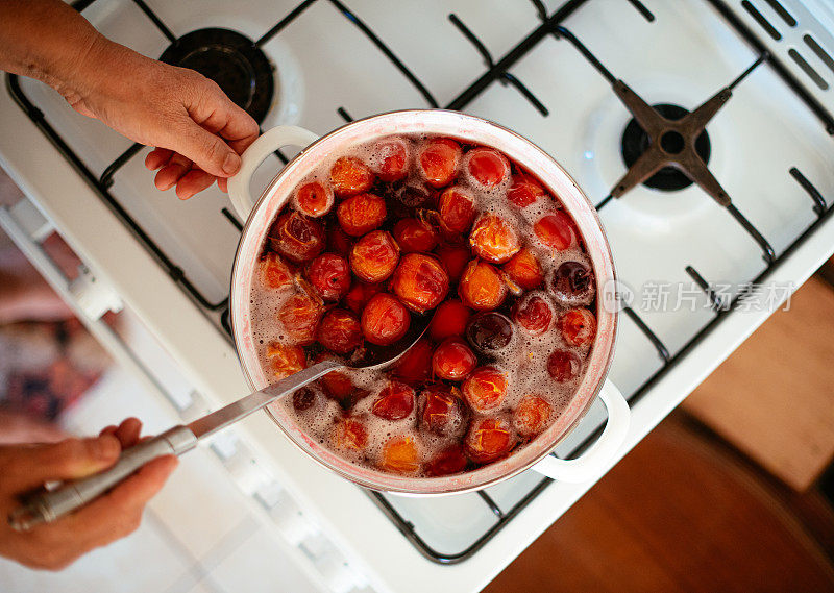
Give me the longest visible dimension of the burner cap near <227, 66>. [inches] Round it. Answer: About 3 in.
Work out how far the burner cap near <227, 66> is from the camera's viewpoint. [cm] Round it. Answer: Maybe 62 cm.
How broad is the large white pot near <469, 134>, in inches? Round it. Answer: roughly 11 in
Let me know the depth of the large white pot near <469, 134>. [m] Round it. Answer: About 0.56 m.
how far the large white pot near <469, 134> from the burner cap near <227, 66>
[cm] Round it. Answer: They're about 21 cm apart.
